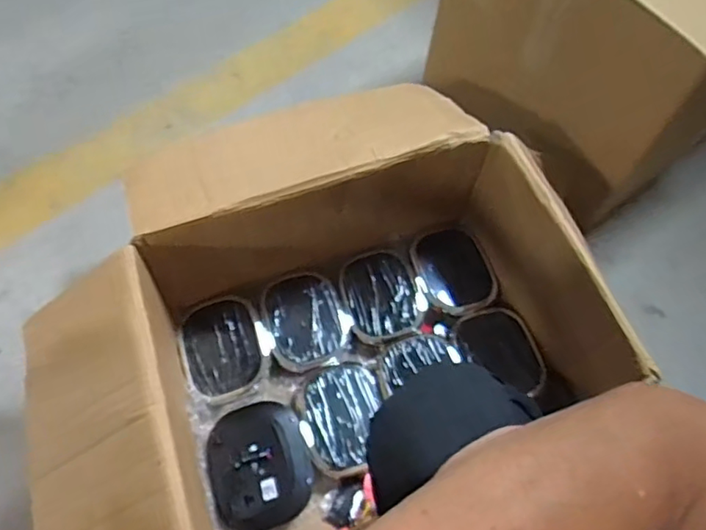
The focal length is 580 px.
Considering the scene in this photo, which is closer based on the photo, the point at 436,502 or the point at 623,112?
the point at 436,502

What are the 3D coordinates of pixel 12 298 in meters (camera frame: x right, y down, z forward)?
(-0.479, 0.044, 0.835)

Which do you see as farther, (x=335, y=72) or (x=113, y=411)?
(x=335, y=72)

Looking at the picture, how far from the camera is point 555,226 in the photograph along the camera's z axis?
66.7 centimetres

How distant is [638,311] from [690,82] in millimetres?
358

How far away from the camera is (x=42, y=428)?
1.938ft

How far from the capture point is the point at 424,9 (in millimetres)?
1119

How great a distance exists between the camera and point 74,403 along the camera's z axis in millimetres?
581

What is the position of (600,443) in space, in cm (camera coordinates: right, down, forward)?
(13.0, 9.2, 30.9)

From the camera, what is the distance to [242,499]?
676 mm

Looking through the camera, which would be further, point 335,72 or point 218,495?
point 335,72

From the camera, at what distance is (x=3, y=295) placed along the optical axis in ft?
2.741

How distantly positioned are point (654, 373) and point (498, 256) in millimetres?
282

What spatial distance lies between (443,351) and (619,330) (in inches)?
9.03

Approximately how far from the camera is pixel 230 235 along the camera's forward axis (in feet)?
2.258

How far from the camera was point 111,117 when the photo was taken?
991mm

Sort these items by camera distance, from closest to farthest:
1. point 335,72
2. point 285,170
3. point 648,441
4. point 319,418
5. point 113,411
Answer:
point 648,441 → point 113,411 → point 285,170 → point 319,418 → point 335,72

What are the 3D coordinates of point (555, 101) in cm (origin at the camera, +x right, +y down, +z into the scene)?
(28.4, -23.0, 79.4)

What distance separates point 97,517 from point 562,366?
54.6 centimetres

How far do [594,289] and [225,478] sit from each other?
1.524 feet

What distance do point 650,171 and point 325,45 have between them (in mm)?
624

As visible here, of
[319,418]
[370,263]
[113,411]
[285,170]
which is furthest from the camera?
[370,263]

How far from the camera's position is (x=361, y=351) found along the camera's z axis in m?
0.793
